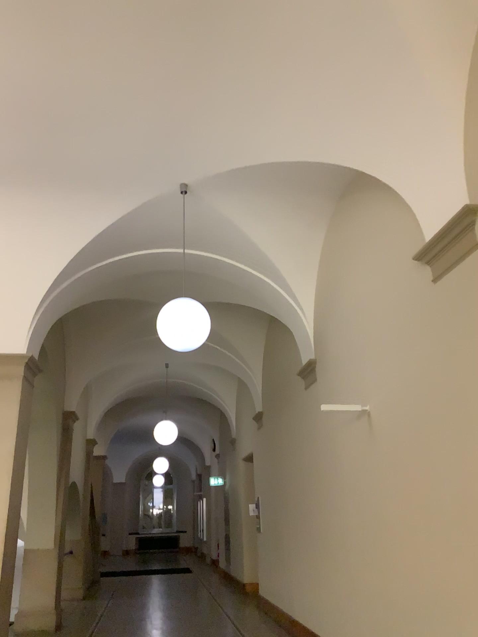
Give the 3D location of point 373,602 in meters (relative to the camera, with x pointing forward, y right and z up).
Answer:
(4.36, 1.11, -2.39)

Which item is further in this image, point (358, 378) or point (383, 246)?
point (358, 378)

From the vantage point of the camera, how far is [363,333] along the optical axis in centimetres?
484

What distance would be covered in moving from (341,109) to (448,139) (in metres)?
0.85

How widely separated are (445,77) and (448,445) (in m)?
2.36

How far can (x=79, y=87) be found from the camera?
4.09 metres

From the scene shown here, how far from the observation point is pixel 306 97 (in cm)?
399

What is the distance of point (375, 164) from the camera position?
4.13 m

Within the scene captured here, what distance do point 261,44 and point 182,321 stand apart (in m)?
2.25

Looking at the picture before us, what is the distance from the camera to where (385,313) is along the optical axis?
4426mm

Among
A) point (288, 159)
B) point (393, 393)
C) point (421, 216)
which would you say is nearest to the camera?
point (421, 216)

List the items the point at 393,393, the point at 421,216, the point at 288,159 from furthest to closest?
the point at 288,159 > the point at 393,393 > the point at 421,216

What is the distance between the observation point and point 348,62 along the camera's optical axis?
3.59 metres

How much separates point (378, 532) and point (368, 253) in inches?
93.7

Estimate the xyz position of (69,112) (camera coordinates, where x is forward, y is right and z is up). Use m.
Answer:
(4.32, -1.37, 1.63)

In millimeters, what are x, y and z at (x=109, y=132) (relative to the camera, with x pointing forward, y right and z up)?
(4574, -1110, 1555)

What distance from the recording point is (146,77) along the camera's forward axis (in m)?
4.02

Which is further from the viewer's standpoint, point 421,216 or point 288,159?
point 288,159

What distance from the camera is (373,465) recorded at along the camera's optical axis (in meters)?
4.55

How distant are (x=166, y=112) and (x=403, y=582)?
414cm

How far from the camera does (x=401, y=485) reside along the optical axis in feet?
13.4

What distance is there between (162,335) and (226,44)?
2403 mm

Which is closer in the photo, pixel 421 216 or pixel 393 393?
pixel 421 216
